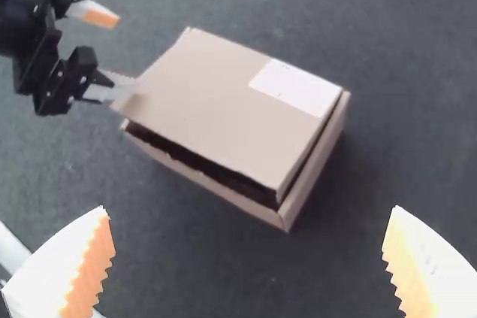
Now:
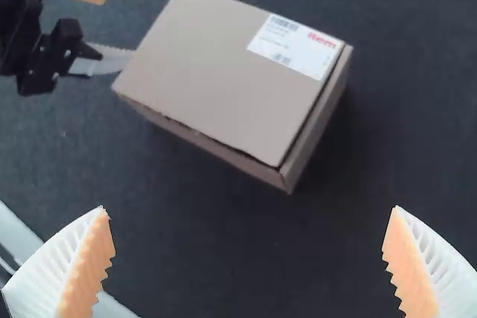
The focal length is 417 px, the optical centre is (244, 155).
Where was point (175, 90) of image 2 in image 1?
[179, 131]
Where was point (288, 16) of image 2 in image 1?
[289, 60]
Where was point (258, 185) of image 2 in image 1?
[257, 223]
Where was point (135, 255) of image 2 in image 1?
[137, 287]
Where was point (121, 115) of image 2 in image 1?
[126, 151]
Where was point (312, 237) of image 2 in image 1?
[307, 273]
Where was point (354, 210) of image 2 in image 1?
[348, 248]
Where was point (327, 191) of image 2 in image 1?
[324, 230]
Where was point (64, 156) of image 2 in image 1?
[69, 188]
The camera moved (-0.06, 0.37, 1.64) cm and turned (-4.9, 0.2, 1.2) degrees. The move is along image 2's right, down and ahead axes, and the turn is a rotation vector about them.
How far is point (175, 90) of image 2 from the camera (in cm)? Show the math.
Match in image 1: (179, 131)
Lens distortion: small
Corrected for the turn = (179, 131) rotated by (4.9, -0.2, -1.2) degrees = (176, 96)
Shift in y = 96 − 90 = 6 px, too small to triangulate
Estimated depth ≈ 33.6 cm
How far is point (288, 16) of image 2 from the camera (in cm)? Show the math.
Match in image 1: (289, 60)
Lens distortion: too large to triangulate
Estimated depth ≈ 44.3 cm
